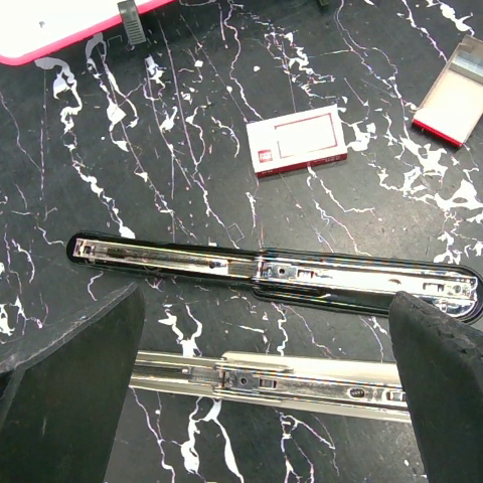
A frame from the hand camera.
The z-distance from the camera to the white box at pixel column 297, row 141 is 32 centimetres.
To center on the white box at pixel column 297, row 141, the arm must translate right.
